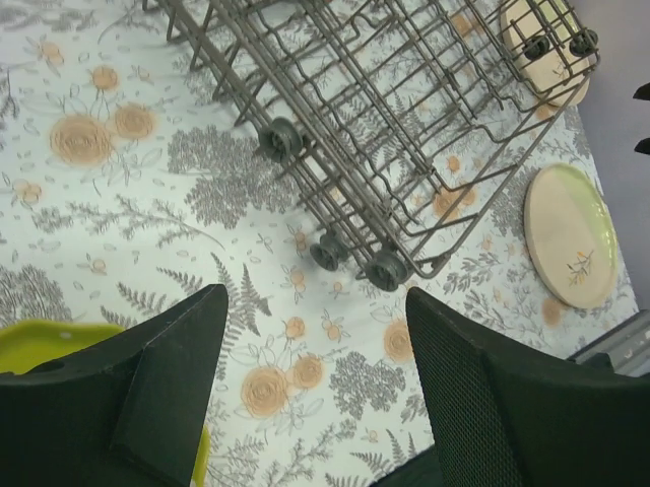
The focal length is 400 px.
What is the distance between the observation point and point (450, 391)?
0.098 meters

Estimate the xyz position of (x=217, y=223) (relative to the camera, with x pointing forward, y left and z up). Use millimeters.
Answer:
(329, 82, 19)

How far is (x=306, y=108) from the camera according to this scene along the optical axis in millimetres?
386

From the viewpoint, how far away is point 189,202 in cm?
32.1

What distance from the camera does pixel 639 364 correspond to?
60.7cm

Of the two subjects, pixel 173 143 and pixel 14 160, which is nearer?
pixel 14 160

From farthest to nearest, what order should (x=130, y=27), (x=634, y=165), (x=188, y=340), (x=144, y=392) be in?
(x=634, y=165), (x=130, y=27), (x=188, y=340), (x=144, y=392)

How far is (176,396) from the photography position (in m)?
0.100

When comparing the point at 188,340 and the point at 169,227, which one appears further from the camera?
the point at 169,227

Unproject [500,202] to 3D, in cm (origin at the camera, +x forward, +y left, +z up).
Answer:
(51.2, -23.7, 5.8)

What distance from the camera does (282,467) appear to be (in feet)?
1.047

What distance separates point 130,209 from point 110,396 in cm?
25.7

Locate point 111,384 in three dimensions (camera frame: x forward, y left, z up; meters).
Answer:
(0.070, 0.036, -0.024)

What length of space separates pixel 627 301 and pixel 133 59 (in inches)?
29.44

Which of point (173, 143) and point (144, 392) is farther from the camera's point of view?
point (173, 143)

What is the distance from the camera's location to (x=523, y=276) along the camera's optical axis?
0.508 metres

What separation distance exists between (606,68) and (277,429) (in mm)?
748

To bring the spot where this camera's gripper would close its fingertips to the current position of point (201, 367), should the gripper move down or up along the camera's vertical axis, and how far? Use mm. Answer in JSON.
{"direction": "down", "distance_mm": 19}

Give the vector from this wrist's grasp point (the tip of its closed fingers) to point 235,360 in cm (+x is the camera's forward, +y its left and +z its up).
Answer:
(16.7, 6.4, -7.2)

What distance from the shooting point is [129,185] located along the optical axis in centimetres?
30.1

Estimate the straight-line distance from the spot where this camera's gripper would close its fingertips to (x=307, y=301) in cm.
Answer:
20.8

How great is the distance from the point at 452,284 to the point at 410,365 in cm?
10.7

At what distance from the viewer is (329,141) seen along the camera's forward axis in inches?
15.52

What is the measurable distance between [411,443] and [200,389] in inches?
12.88

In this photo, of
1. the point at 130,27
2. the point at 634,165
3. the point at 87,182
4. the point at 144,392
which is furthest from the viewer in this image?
the point at 634,165

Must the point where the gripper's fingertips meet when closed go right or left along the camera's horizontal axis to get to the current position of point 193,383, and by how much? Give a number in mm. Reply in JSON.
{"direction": "left", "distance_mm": 34}

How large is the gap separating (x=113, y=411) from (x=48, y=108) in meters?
0.295
